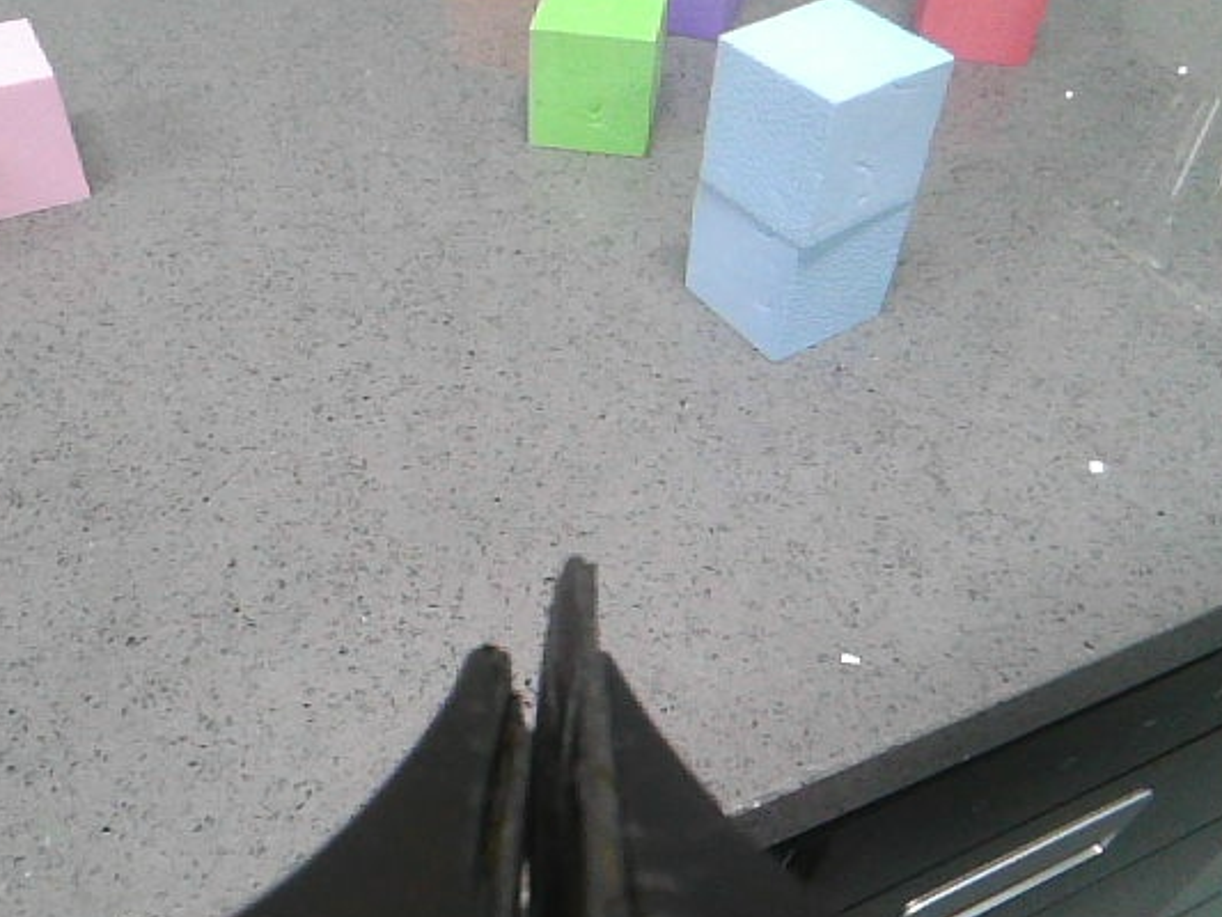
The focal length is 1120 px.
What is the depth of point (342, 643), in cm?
36.6
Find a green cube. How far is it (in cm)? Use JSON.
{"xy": [599, 30], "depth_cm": 52.6}
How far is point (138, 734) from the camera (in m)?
0.342
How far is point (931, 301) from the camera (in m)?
0.491
